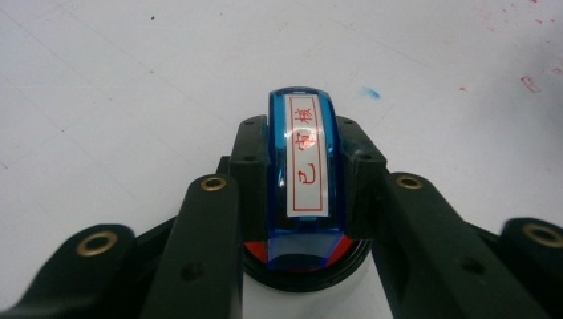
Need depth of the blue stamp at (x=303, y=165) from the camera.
90 mm
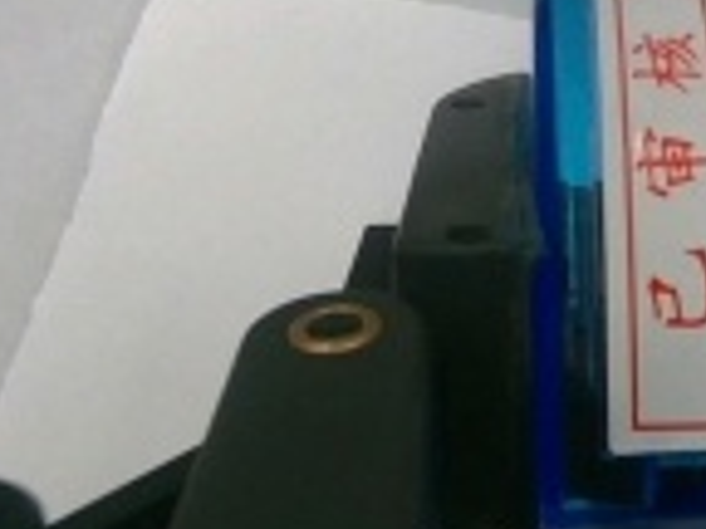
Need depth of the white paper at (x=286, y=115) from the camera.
145 mm
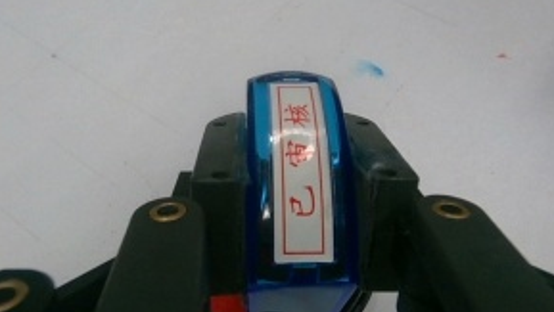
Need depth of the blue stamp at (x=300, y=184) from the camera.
88 mm
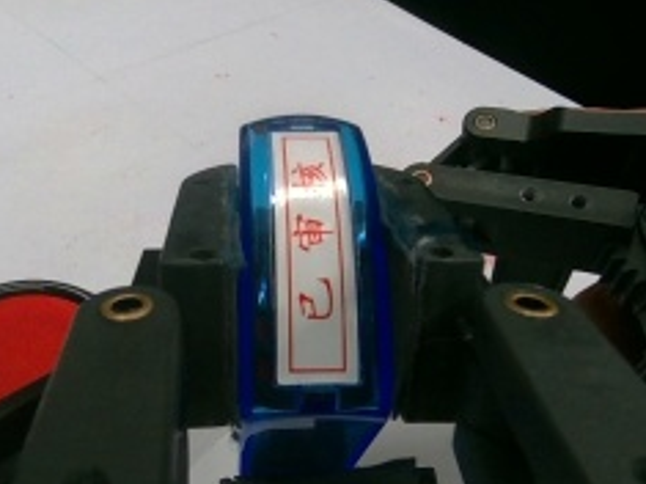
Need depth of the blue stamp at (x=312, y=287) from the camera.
91 mm
